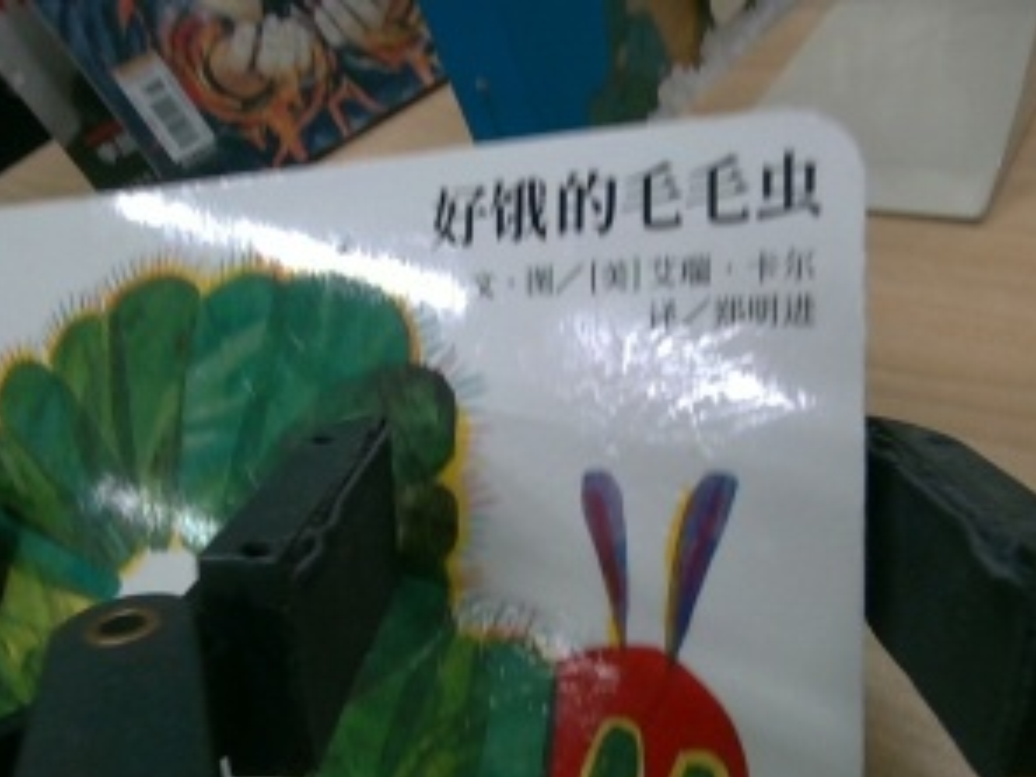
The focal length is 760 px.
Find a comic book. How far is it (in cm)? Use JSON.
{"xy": [243, 82], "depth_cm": 32.3}
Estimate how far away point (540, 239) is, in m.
0.108
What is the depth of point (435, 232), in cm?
11.3
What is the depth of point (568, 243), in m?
0.107
